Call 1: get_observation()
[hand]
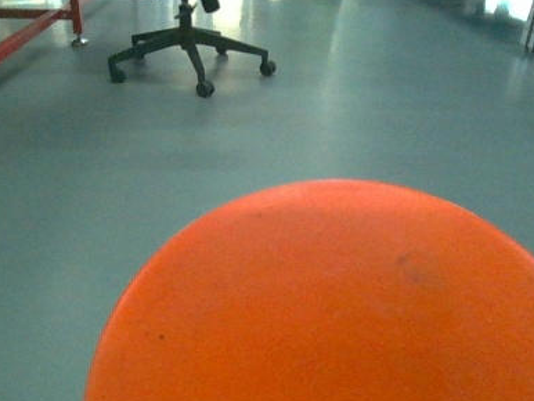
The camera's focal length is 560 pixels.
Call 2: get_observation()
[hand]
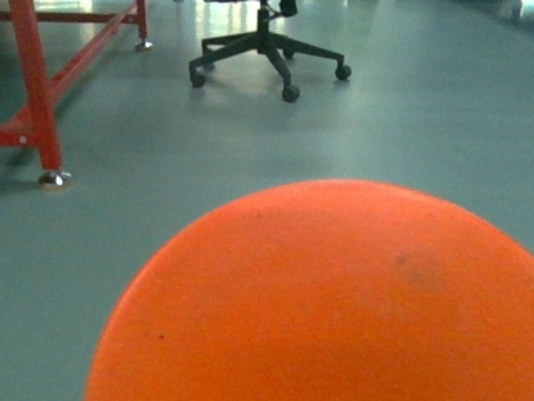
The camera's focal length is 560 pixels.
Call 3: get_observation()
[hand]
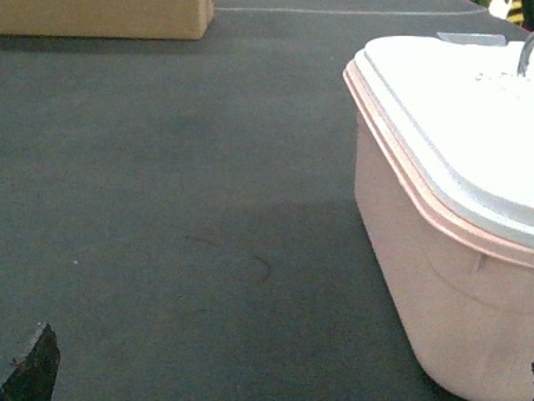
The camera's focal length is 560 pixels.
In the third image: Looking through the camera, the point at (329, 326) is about 42.1 cm away.
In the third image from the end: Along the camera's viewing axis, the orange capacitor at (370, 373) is 6.7 cm out.
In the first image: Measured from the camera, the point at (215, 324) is 7.1 cm away.
